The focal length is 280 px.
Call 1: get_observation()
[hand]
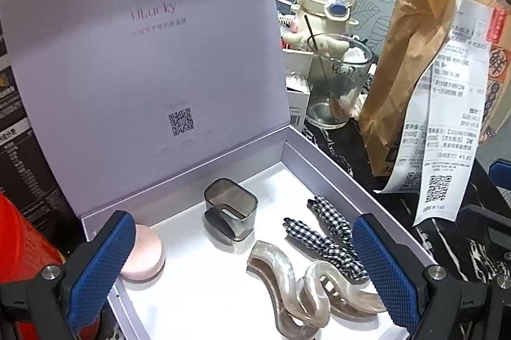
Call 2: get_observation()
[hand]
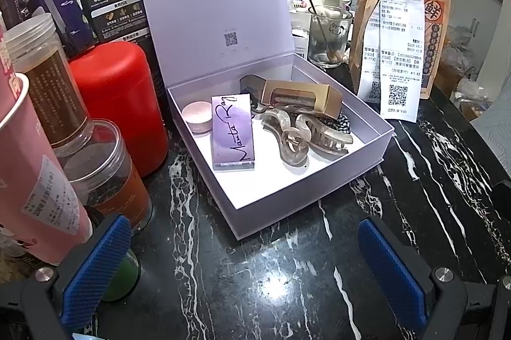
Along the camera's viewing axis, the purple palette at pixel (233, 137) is thirty-four centimetres out.
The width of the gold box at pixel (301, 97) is four centimetres.
